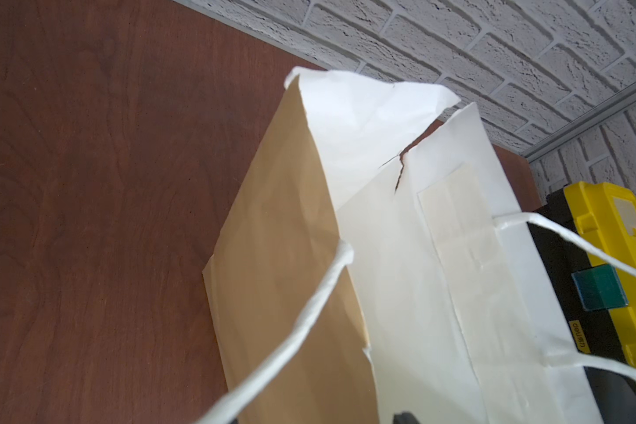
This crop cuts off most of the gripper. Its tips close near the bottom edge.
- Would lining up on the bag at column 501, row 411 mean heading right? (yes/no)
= Yes.
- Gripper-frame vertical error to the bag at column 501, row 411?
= Down by 7.7 centimeters.
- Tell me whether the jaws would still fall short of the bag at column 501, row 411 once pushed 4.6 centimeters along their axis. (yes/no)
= Yes.
